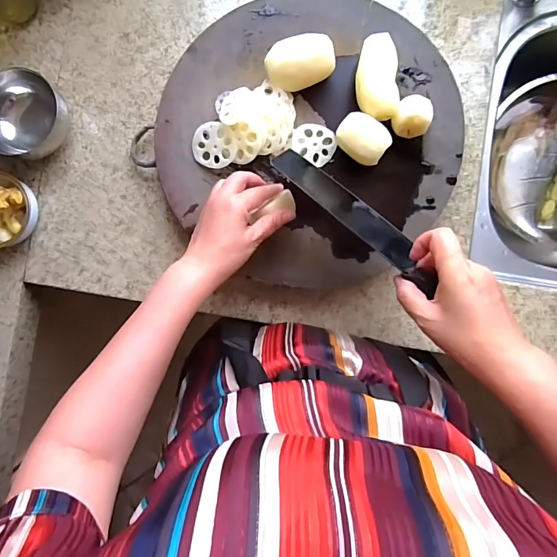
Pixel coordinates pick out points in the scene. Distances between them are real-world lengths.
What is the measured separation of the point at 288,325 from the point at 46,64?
0.492 meters

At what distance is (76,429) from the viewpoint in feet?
1.066

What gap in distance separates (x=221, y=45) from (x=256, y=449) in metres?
0.463

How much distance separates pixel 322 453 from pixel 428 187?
36.6cm

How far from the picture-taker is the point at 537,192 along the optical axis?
668 mm

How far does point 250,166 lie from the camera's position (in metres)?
0.477

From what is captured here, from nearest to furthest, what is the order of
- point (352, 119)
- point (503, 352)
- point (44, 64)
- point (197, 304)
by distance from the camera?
point (503, 352)
point (197, 304)
point (352, 119)
point (44, 64)

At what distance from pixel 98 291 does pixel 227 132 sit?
0.275m

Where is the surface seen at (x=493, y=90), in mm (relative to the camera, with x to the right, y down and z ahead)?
(288, -256, 552)

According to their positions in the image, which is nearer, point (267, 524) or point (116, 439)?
point (267, 524)

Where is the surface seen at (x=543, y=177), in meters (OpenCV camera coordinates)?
(0.408, -0.162, 0.658)

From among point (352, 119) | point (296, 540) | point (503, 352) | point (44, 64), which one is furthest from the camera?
point (44, 64)

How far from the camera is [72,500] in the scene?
10.70 inches

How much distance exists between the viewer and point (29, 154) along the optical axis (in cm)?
47.4

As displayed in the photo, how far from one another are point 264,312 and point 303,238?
115mm

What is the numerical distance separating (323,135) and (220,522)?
0.411 metres

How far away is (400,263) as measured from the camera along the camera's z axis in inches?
15.90

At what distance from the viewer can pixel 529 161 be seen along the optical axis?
65.4cm

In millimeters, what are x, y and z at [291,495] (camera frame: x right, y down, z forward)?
(5, 101, 202)

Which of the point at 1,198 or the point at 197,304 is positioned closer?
the point at 197,304

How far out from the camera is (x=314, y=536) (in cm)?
19.0

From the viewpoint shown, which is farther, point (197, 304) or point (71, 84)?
point (71, 84)

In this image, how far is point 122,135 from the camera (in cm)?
51.7
